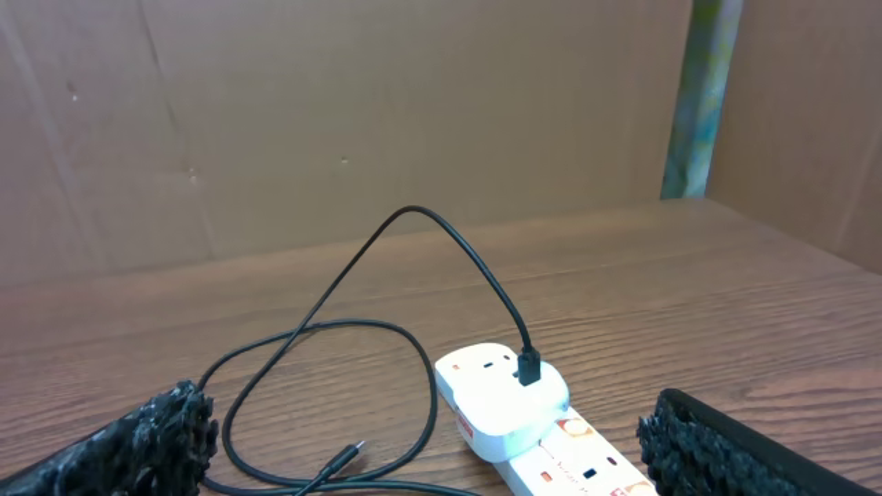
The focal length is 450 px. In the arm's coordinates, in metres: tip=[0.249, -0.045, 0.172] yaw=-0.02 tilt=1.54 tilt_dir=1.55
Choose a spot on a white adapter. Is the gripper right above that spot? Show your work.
White adapter: at (506, 411)
Going straight down, the gripper lands: below the image
Error right in the image ≈ 0.032 m
Error up in the image ≈ 0.126 m
Image right, in the arm's axes = (cos(yaw), sin(yaw)) = (cos(-0.02), sin(-0.02)) = (1.000, -0.020)
Image up, in the arm's axes = (-sin(yaw), cos(yaw)) = (0.020, 1.000)
Move = error right × image right + error up × image up = 0.032 × (1.000, -0.020) + 0.126 × (0.020, 1.000) = (0.035, 0.125) m
Target = tip + move = (0.249, -0.045) + (0.035, 0.125) = (0.284, 0.080) m
Length of the move = √(0.035² + 0.125²) = 0.130 m
Lined up (within 0.02 m)? 0.130 ≥ 0.02, so no
